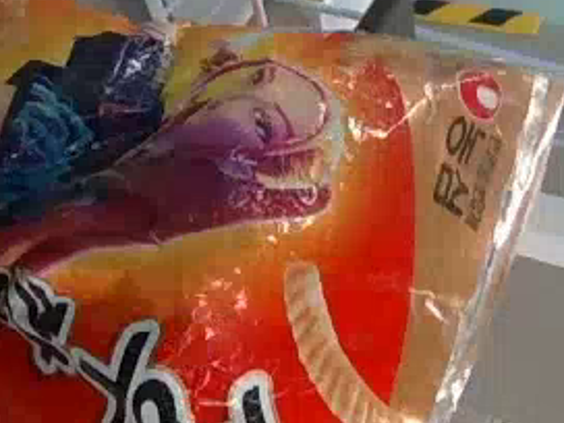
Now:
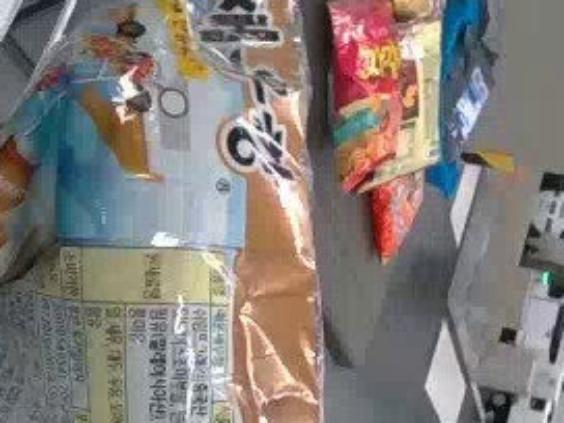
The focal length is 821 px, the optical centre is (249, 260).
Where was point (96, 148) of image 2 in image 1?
moved
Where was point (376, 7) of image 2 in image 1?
hidden
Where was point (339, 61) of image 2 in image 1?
hidden
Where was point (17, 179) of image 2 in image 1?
moved
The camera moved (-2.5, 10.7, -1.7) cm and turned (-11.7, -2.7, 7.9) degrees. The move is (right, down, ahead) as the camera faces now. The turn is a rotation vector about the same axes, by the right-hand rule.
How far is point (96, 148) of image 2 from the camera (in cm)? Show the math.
In image 1: it moved, so can't triangulate
Estimated depth ≈ 14.9 cm
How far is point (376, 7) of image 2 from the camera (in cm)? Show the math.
In image 1: hidden, so can't triangulate
Estimated depth ≈ 106.7 cm
